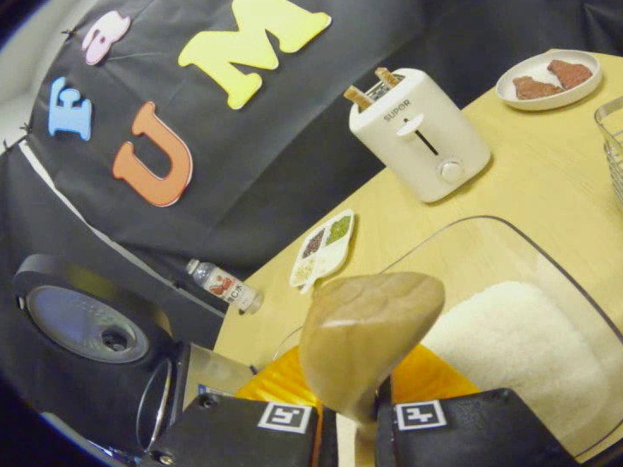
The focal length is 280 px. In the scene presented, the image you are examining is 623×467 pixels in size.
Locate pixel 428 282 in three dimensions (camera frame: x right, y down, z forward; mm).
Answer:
(33, 16, 73)

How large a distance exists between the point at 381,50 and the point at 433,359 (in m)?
0.66

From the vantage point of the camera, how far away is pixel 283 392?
0.293ft

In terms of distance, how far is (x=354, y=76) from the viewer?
53.2 centimetres

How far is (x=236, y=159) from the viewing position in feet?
2.29

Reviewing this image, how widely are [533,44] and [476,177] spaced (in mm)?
551

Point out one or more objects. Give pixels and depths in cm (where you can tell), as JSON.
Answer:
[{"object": "pale wooden spoon", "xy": [368, 335], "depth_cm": 6.7}, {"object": "tabletop", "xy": [553, 172], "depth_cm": 21.3}, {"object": "clear glass rice bowl", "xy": [574, 309]}]

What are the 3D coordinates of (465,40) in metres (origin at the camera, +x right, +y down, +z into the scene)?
(0.338, -0.511, 0.412)

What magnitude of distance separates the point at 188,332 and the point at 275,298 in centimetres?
55.9

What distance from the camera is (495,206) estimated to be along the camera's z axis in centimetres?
26.5

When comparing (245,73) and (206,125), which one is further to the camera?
(206,125)

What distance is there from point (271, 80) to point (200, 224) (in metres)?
0.52

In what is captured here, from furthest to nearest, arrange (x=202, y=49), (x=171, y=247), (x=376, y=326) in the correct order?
(x=171, y=247), (x=202, y=49), (x=376, y=326)

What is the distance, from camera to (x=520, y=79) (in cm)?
31.5

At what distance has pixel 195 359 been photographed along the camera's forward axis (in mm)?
255

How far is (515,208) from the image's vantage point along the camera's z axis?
0.779 feet

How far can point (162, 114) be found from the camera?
645mm

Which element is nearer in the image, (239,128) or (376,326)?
(376,326)
